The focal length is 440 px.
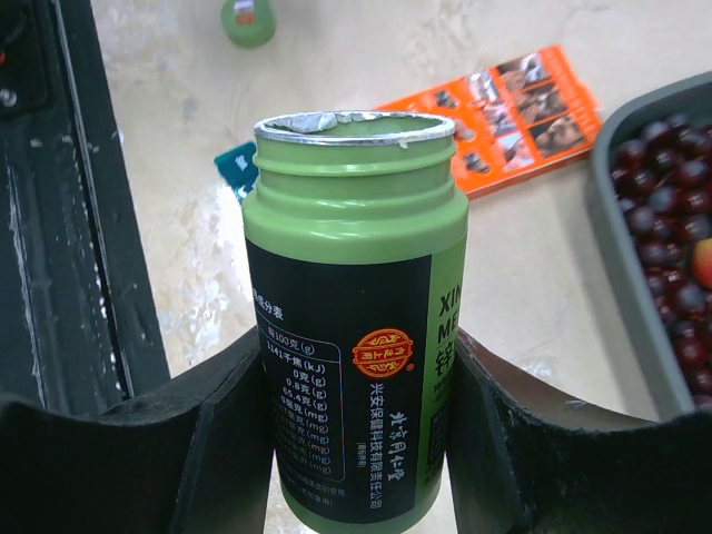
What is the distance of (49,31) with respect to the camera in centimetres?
43.1

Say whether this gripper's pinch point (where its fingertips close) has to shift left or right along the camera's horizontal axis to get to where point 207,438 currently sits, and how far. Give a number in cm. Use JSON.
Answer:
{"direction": "left", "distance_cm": 2.5}

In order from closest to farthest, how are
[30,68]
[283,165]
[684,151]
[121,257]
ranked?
[283,165] → [684,151] → [121,257] → [30,68]

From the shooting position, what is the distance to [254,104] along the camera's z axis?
40.6 centimetres

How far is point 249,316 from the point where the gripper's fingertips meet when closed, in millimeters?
235

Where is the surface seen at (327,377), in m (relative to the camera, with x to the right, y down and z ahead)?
(-0.008, 0.022, 0.091)

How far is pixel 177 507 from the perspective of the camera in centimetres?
6.6

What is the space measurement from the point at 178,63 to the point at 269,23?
0.10 m

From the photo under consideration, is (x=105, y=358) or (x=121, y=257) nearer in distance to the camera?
(x=105, y=358)

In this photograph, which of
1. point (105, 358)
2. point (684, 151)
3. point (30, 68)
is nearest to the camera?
point (684, 151)

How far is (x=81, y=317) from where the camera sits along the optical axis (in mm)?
367

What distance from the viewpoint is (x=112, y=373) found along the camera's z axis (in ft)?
1.17

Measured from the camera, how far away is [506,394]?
0.08 meters

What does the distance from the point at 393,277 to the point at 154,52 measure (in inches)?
17.97

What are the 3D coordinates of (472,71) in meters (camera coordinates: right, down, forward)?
(0.099, -0.186, 0.401)

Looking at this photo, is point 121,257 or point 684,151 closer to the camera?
point 684,151

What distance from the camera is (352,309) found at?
8.4 centimetres

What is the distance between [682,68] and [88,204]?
0.55 m

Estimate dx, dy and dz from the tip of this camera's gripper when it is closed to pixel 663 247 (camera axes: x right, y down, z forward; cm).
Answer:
(21.4, -3.7, 15.9)

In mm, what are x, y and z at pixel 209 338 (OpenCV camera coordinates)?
(-128, 54, 362)

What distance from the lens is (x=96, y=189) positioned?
396 millimetres

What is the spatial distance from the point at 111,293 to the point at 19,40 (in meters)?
0.28

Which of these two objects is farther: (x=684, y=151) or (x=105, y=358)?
(x=105, y=358)

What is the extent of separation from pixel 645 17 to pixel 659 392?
1.117ft

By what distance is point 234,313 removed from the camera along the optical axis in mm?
365

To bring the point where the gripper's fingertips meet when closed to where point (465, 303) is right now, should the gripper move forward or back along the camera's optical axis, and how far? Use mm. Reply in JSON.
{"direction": "forward", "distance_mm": 207}

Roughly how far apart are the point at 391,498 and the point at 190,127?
1.290 ft
